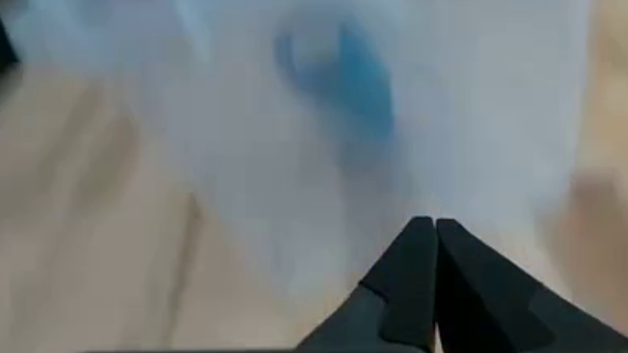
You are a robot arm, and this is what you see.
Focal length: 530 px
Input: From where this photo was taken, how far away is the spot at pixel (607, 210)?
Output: Approx. 21.4 centimeters
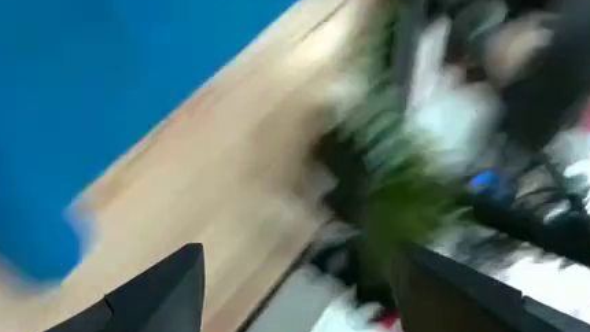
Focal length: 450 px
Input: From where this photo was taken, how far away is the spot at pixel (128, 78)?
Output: Approx. 17.6 centimeters
